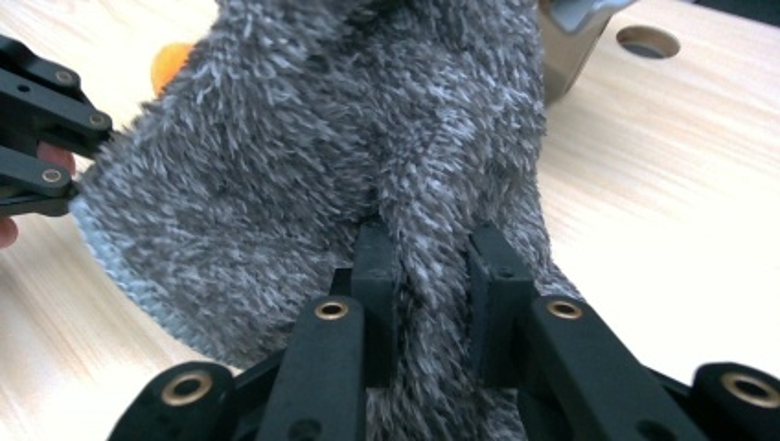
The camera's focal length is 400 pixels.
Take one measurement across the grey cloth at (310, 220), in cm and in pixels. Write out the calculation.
Real size ≈ 12.9 cm
Edge pixels: (78, 220), (543, 220)
Apparent size = 543 − 78 = 465 px
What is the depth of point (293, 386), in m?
0.053
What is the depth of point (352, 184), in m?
0.099
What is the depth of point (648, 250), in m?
0.222
